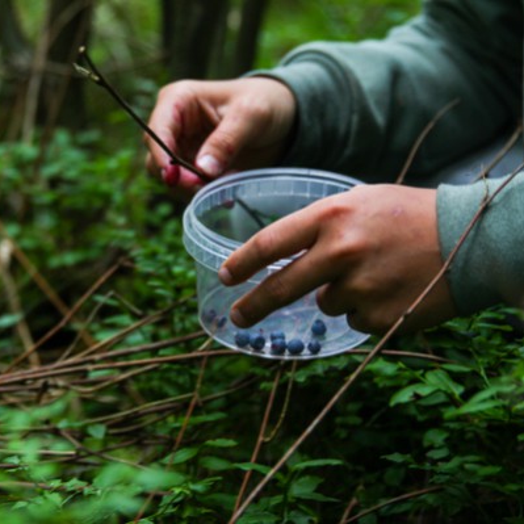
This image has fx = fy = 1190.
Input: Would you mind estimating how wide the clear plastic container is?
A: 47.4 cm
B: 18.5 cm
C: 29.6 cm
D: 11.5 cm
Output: D
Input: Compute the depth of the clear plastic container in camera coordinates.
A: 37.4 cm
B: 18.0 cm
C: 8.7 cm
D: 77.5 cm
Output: D
